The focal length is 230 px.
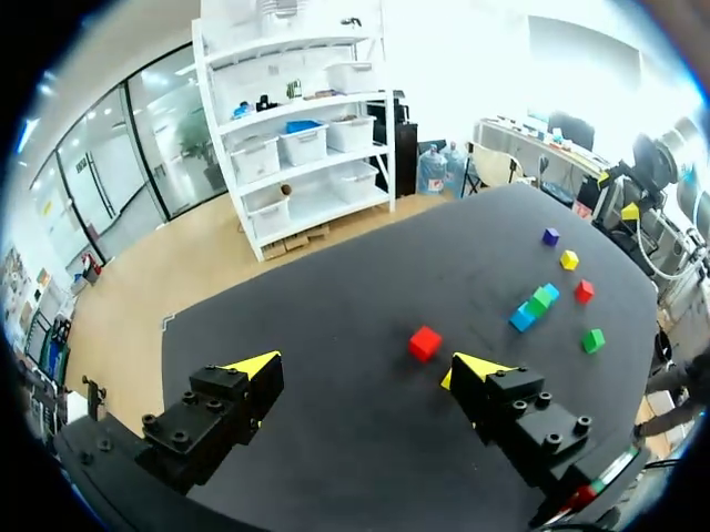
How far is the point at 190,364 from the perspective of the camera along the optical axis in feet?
0.90

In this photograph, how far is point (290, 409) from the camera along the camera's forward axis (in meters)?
0.24

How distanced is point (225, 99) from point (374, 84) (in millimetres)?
1008

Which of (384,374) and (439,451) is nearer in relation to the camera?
(439,451)

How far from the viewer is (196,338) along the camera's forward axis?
1.016ft

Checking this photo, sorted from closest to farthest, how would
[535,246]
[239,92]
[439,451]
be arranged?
[439,451] → [535,246] → [239,92]

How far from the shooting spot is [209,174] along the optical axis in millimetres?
2261

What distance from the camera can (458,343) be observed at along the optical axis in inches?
11.78

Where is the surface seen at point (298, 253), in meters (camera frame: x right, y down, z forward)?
(-0.465, -0.122, 1.580)

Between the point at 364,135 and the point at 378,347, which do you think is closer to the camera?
the point at 378,347

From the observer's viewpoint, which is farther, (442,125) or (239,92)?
(442,125)

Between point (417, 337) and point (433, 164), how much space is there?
76.23 inches

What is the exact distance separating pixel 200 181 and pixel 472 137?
342.7 centimetres

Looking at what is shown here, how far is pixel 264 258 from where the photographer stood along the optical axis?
5.032 ft

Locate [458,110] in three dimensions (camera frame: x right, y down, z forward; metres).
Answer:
(1.047, -1.811, 2.023)

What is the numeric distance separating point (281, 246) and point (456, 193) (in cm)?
158.1

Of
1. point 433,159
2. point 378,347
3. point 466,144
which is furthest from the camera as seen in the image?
point 433,159

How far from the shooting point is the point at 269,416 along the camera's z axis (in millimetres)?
232

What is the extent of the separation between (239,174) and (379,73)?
111.9 cm

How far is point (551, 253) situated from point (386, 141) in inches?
56.69

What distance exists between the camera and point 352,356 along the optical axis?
0.970 ft

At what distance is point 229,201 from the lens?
2.30 meters

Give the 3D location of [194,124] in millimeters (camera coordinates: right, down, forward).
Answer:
(-1968, -1684, 1740)
